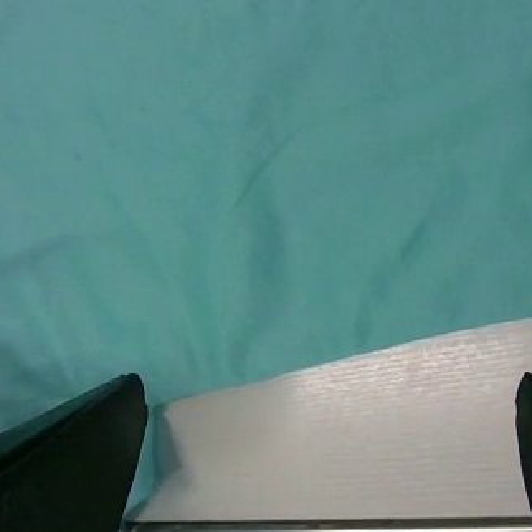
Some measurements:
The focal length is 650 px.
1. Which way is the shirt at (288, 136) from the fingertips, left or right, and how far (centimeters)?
left by 3.2 cm
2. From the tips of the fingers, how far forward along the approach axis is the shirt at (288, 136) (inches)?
9.0 in
